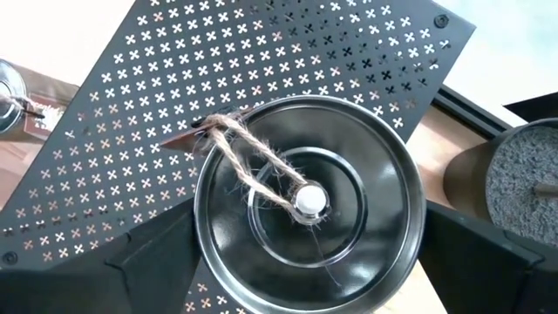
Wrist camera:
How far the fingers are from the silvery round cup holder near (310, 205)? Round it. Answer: 2 cm.
